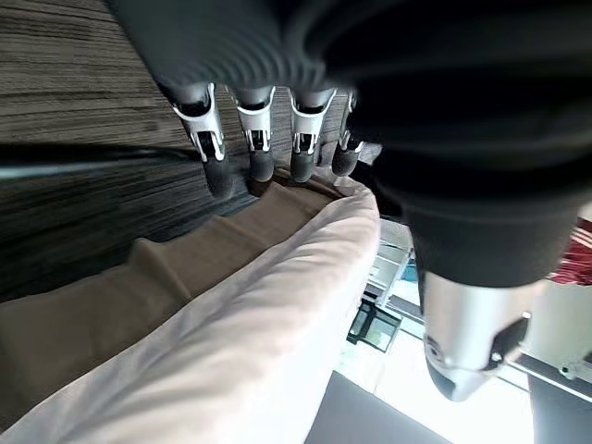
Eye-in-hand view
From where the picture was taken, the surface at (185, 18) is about 6.6 cm away.
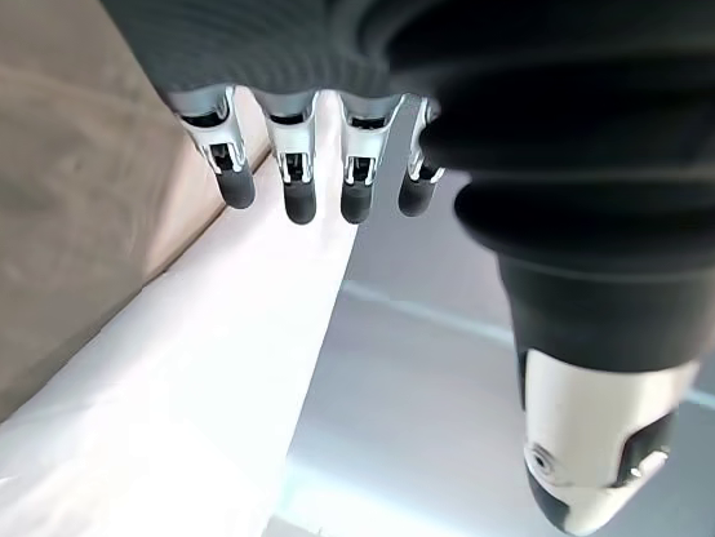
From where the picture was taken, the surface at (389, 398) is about 123.1 cm away.
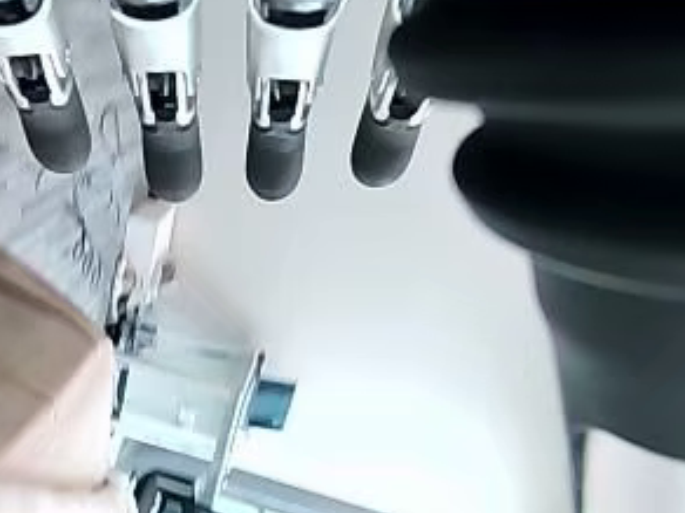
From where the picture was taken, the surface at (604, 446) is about 11.7 cm away.
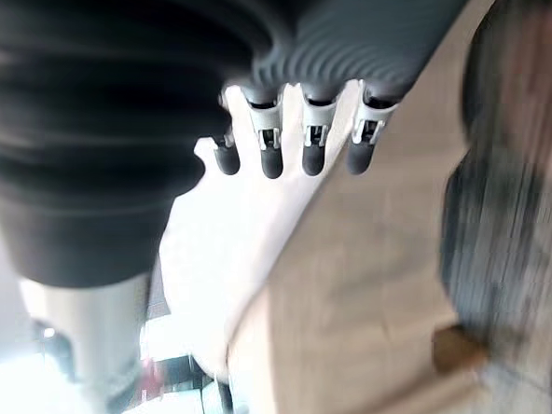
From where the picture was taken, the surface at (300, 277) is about 39.4 cm away.
